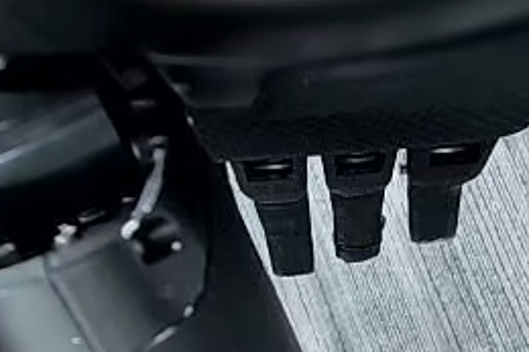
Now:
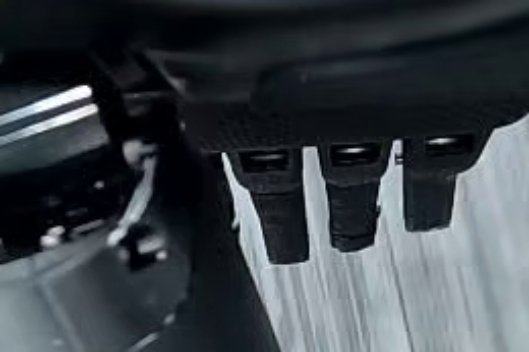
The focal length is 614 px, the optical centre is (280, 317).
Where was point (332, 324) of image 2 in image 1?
hidden
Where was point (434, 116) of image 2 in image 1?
on the gripper
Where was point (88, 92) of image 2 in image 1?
on the gripper
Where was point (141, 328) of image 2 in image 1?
on the gripper
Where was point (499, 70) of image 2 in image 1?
on the gripper
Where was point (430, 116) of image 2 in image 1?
on the gripper
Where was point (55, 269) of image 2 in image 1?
moved
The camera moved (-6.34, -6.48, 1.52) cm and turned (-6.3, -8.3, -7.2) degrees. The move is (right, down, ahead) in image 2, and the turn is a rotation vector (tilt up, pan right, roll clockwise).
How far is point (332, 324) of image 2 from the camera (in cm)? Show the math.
Same point in image 1: hidden, so can't triangulate
Depth ~ 66.8 cm
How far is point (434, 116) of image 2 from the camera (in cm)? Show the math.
Same point in image 1: it moves with the camera, so can't triangulate
Depth ~ 7.3 cm
